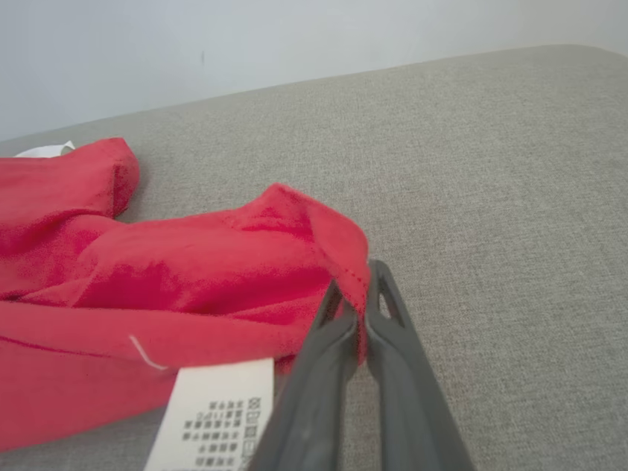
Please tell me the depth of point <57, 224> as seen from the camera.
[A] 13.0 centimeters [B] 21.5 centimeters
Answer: B
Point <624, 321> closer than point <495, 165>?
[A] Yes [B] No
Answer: A
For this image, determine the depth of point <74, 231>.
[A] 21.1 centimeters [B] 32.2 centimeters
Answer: A
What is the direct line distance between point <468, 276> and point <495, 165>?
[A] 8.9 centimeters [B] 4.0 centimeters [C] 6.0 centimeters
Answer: A
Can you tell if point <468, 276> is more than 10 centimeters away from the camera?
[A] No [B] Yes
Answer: B
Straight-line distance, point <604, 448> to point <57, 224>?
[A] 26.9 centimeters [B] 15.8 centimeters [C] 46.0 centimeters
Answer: A
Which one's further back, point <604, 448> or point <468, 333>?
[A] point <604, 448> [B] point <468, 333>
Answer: B
